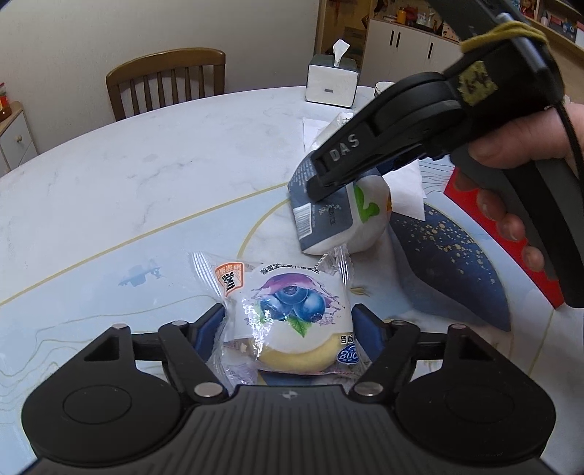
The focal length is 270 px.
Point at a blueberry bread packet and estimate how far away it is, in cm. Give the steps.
Position in the image: (288, 320)
Opposite edges: (274, 262), (282, 372)
Size in pixels = √((282 − 274)² + (372 − 262)²) = 110 px
True size ≈ 5.3 cm
Distance = focal length × true size / size in pixels = 270 × 5.3 / 110 = 13.0 cm
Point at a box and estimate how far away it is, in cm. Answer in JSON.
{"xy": [329, 84], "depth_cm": 41.7}
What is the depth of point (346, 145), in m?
0.120
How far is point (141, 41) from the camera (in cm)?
68.0
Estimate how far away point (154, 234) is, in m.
0.216
